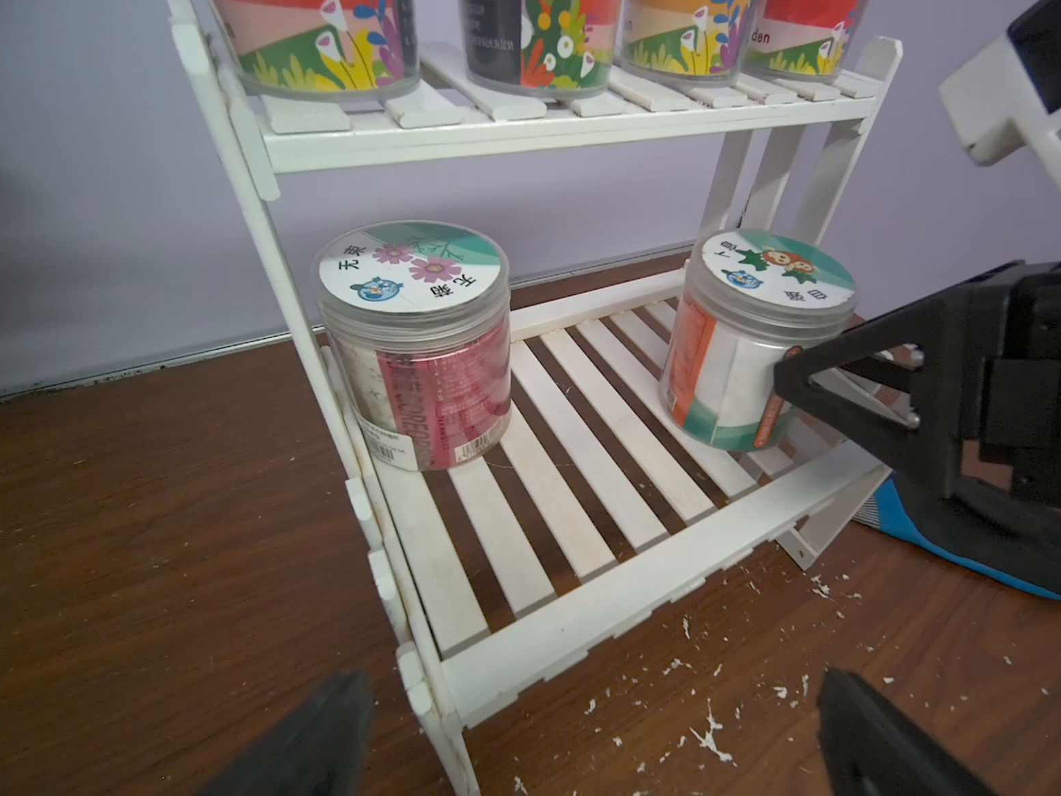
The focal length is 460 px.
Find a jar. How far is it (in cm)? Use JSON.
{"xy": [412, 281], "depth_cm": 19.0}
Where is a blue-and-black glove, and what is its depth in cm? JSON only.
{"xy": [1042, 550], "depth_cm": 38.4}
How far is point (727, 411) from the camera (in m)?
0.246
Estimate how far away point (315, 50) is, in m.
0.124
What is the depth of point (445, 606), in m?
0.186
